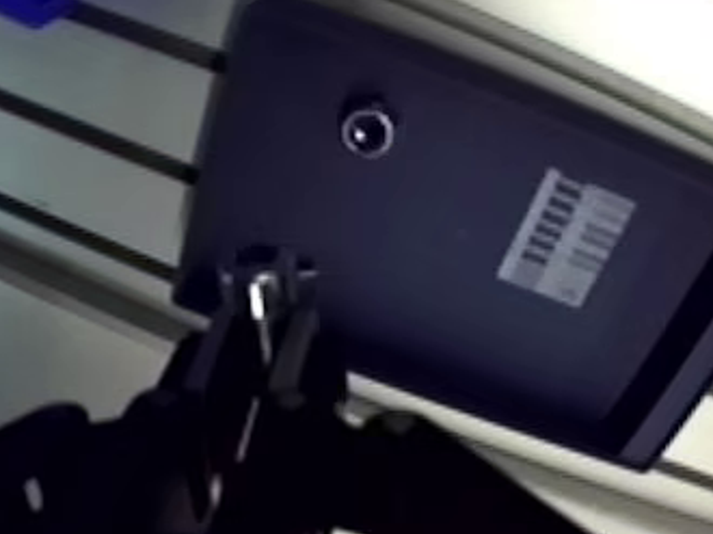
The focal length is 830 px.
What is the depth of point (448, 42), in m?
0.285
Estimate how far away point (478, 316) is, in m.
0.331
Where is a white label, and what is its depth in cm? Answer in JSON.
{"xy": [577, 219], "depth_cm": 30.5}
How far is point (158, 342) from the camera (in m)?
0.354
